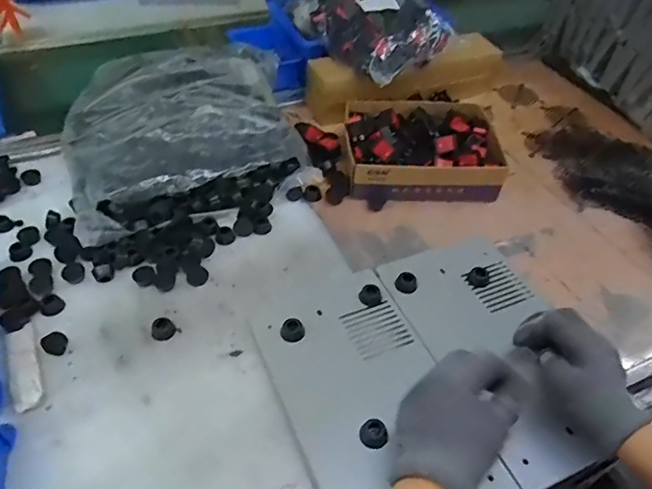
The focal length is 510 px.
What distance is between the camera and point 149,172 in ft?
2.087

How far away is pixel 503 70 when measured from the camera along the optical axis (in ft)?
2.796

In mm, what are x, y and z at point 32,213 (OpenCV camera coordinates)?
(-376, -39, 650)

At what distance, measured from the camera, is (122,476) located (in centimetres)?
44.1

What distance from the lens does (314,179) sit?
70.2 cm

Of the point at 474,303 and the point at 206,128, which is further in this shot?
the point at 206,128

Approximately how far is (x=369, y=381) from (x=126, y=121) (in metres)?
0.482

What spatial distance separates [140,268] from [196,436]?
0.210 meters

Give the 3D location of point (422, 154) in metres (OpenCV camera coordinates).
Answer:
(0.132, -0.123, 0.696)

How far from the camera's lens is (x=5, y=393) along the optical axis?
18.80 inches

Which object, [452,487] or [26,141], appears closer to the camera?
[452,487]

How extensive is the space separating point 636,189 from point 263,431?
1.999 ft

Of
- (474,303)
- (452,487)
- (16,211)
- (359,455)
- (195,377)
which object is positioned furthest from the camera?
(16,211)

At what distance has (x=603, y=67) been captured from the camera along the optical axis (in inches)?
33.41

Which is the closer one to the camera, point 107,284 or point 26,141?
point 107,284

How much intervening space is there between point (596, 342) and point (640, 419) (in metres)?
0.070

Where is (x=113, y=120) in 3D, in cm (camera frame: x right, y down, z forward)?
(-28.9, -17.0, 69.3)

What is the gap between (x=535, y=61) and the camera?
0.925 metres

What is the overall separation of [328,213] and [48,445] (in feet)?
1.277

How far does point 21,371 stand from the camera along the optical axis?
49.5 cm

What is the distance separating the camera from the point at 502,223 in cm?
67.5

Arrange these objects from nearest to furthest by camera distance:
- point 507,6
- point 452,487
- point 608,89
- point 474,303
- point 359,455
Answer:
1. point 452,487
2. point 359,455
3. point 474,303
4. point 608,89
5. point 507,6

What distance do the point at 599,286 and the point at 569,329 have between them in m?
0.196
